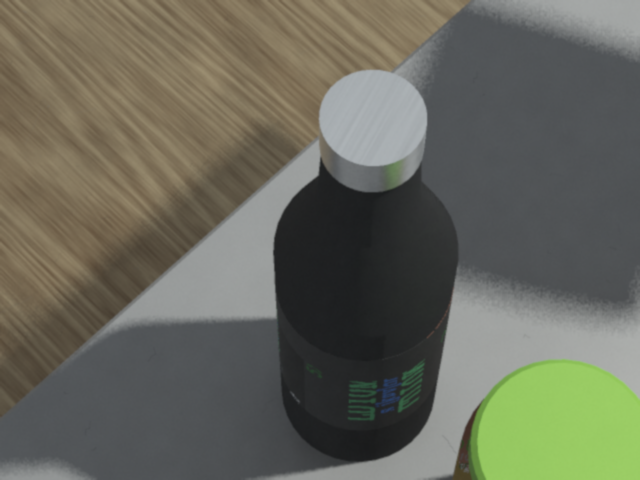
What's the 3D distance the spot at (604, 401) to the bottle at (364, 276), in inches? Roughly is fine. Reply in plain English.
As the crow flies, the spot at (604, 401) to the bottle at (364, 276) is 4 inches.
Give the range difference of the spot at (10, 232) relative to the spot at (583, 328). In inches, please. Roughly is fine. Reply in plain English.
Subtracting the depth of the spot at (583, 328) from that of the spot at (10, 232) gives 27 inches.
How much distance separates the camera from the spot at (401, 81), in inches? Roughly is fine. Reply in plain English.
The scene depth at the spot at (401, 81) is 21 inches.
